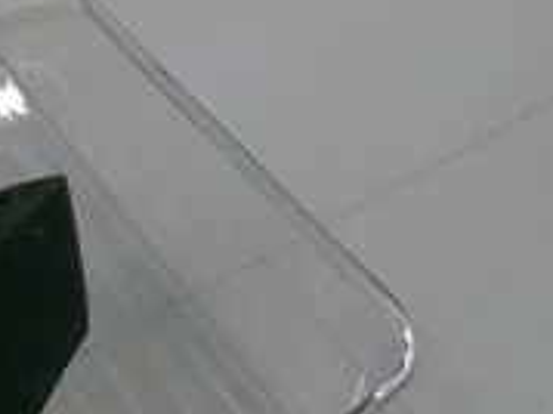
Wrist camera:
What's the distance between the point at column 122, row 390 and the point at column 471, row 211? Report lengths in cm. 12.6 centimetres
What's the distance between the point at column 159, row 41 and the point at column 542, row 57? Report lengths in cm. 16.4 centimetres
What's the distance between the point at column 196, row 359 and the point at column 223, row 227? Report lengths in cm. 5.0 centimetres
depth check: the point at column 223, row 227 beyond the point at column 122, row 390? yes
Depth of the point at column 471, row 211 from the viewer? Report lengths in cm. 22.4 centimetres
